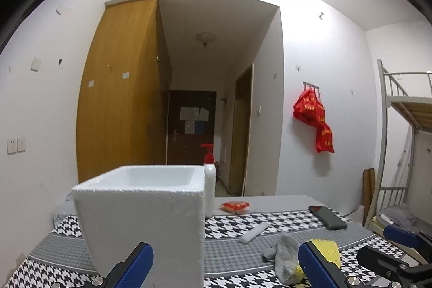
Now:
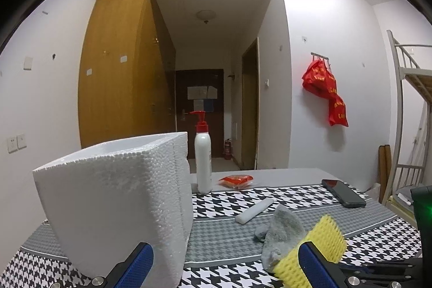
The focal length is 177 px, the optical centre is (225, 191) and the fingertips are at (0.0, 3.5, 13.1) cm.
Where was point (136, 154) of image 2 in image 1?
[195, 193]
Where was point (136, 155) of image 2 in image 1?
[195, 194]
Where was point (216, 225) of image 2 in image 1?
[223, 244]
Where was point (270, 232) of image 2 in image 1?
[278, 253]
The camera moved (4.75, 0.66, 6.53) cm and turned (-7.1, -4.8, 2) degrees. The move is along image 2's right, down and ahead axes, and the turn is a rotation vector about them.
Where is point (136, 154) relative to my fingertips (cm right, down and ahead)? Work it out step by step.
Match in image 1: (195, 193)
Lens distortion: too large to triangulate
Estimated depth ≈ 11.4 cm
Right of the camera ≈ -6.4 cm
Down from the camera ≈ -2.7 cm
Offset = (right, down, depth) - fingertips = (-6.4, -2.7, 11.4) - (0.0, 3.5, 13.1) = (-6.4, -6.2, -1.7) cm
Between the fingers? no
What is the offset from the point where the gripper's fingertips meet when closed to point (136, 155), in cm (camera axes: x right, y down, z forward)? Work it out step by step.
Match in image 1: (195, 194)
Lens distortion: too large to triangulate
Estimated depth ≈ 11.4 cm
Right of the camera ≈ -6.3 cm
Down from the camera ≈ -2.6 cm
Offset = (right, down, depth) - fingertips = (-6.3, -2.6, 11.4) - (0.0, 3.5, 13.1) = (-6.3, -6.1, -1.7) cm
Between the fingers? no
